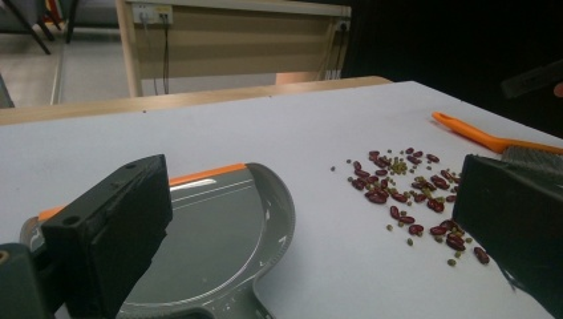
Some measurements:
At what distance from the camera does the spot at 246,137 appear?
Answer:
Somewhere near 36.3cm.
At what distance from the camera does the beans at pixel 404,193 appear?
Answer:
Somewhere near 30.1cm.
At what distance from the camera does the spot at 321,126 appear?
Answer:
Somewhere near 41.8cm.
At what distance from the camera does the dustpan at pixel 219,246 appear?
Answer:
Somewhere near 21.4cm.
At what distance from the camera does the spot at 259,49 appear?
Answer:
Somewhere near 163.5cm.
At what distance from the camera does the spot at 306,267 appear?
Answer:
Somewhere near 21.0cm.
